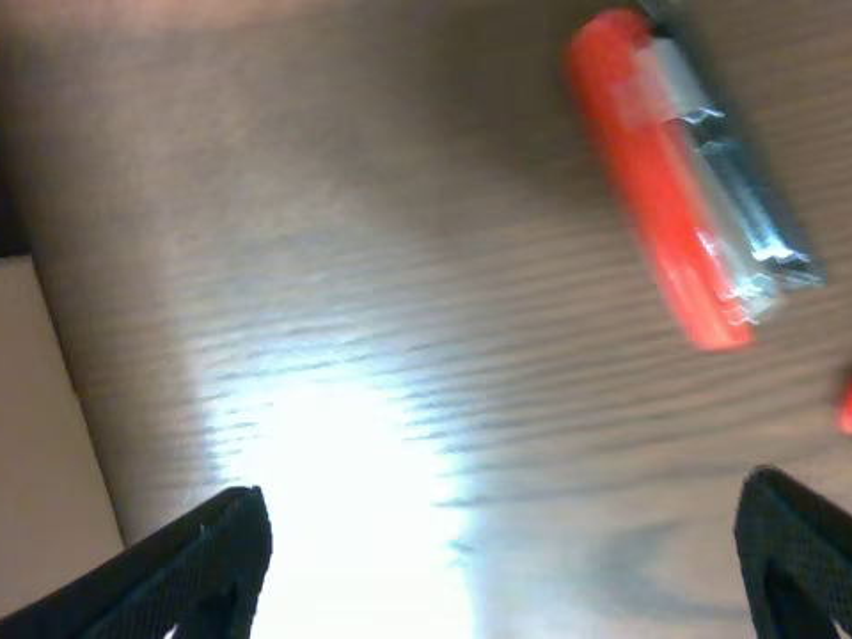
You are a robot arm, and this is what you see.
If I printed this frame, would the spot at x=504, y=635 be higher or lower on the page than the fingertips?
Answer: Lower.
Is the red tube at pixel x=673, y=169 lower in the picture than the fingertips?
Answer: No.
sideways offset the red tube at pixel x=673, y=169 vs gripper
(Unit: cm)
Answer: Right 5.4 centimetres.
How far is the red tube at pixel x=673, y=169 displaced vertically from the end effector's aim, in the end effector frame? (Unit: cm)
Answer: Up 4.2 centimetres.
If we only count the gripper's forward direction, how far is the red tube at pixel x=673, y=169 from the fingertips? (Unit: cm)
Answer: 9.4 centimetres.
